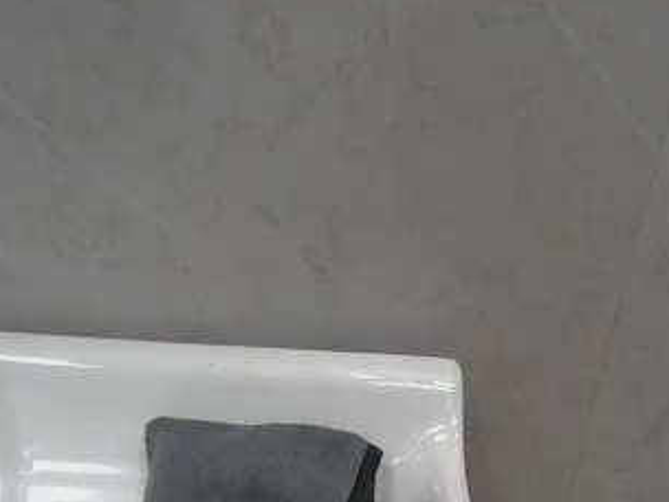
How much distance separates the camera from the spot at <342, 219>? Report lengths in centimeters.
It's roughly 41.4 cm from the lens.
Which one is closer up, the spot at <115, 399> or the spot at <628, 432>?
It looks like the spot at <115, 399> is nearer.
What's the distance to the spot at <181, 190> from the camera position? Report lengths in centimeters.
40.7 cm.
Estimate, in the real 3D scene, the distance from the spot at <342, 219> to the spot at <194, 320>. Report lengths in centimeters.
About 9.2 cm.
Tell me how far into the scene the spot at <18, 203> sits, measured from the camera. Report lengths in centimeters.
40.8 cm.
